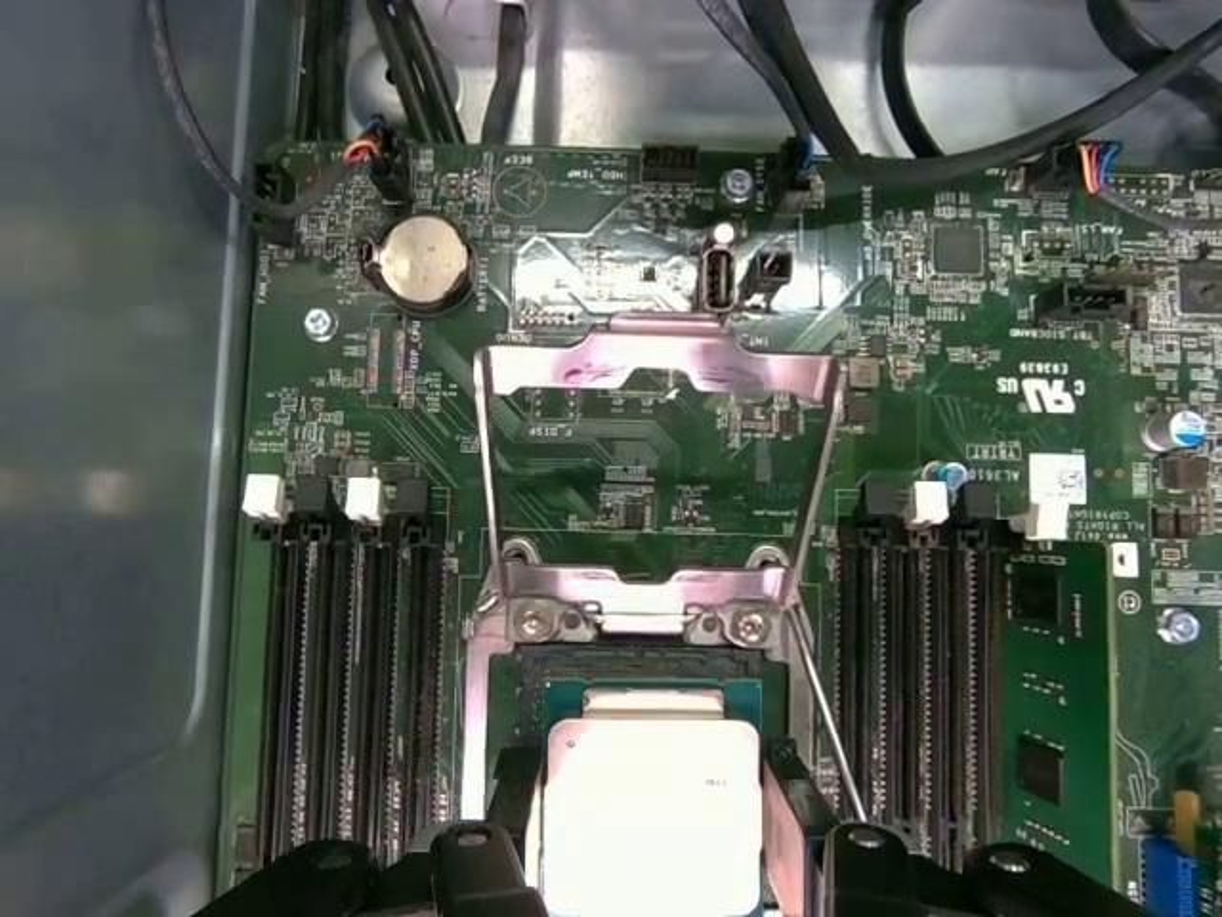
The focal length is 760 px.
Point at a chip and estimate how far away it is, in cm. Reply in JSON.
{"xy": [957, 243], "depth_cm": 17.5}
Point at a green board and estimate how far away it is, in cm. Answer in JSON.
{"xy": [652, 478], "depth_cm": 17.0}
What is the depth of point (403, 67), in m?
0.187
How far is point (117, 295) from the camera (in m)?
0.130
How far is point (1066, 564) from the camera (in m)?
0.145
